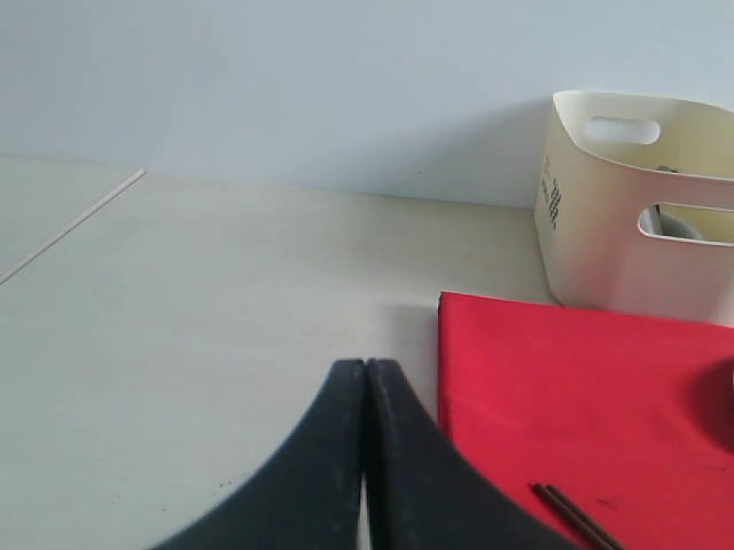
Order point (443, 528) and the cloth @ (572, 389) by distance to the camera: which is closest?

point (443, 528)

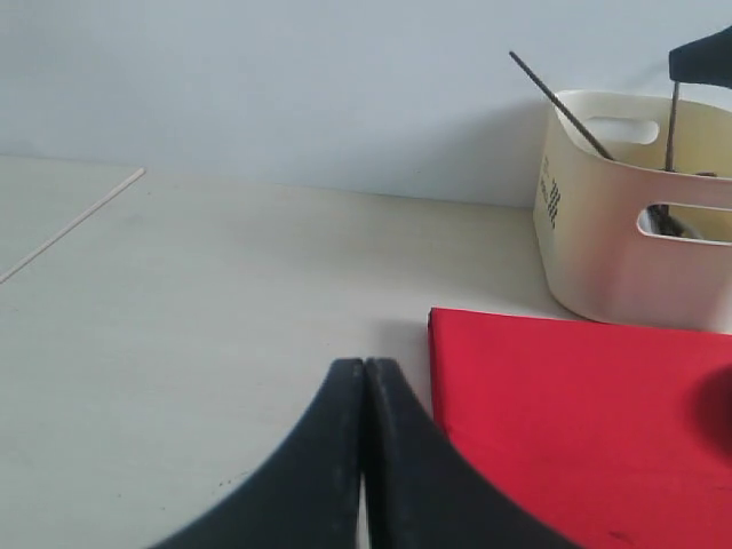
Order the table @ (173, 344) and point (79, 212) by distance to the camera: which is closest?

the table @ (173, 344)

